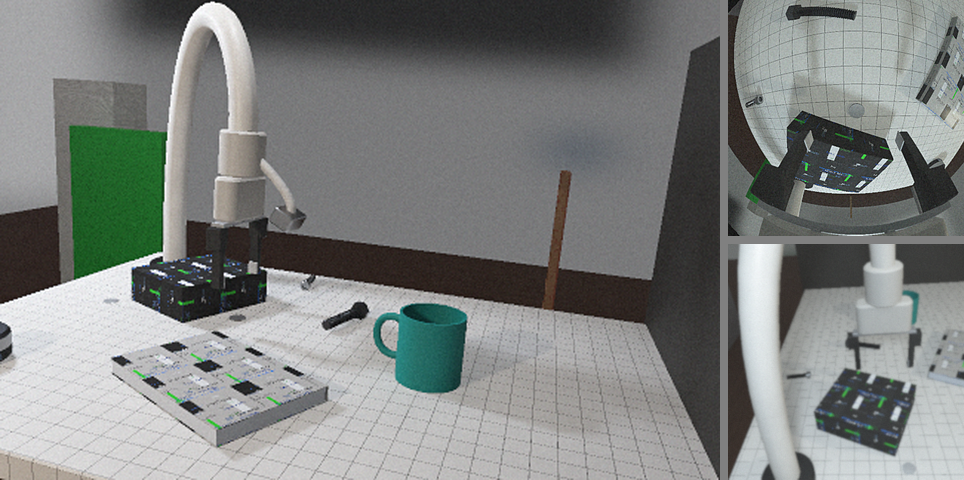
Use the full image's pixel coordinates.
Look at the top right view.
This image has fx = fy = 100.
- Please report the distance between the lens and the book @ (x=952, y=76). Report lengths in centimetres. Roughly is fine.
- 10 cm
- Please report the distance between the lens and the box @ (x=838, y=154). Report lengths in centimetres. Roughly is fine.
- 14 cm
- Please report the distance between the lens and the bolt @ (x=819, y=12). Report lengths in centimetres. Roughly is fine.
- 8 cm
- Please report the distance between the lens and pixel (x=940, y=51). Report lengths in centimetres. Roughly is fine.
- 10 cm
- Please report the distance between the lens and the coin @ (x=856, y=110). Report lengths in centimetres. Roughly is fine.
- 16 cm
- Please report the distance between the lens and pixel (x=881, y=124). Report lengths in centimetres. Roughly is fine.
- 17 cm
